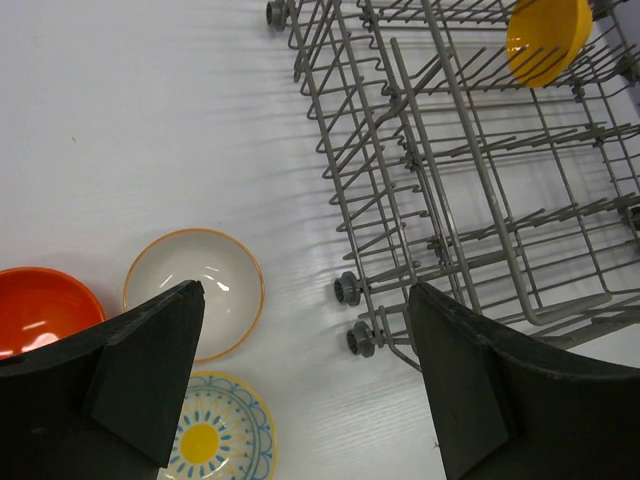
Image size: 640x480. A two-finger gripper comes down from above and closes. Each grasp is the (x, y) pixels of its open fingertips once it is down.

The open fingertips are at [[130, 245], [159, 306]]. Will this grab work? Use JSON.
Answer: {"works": false, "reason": "slips"}

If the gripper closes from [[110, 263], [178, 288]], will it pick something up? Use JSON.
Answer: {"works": true}

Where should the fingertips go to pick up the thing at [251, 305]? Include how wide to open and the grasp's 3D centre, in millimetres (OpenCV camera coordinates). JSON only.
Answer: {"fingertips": [[236, 287], [270, 285]], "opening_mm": 32, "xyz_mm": [-66, 39, 372]}

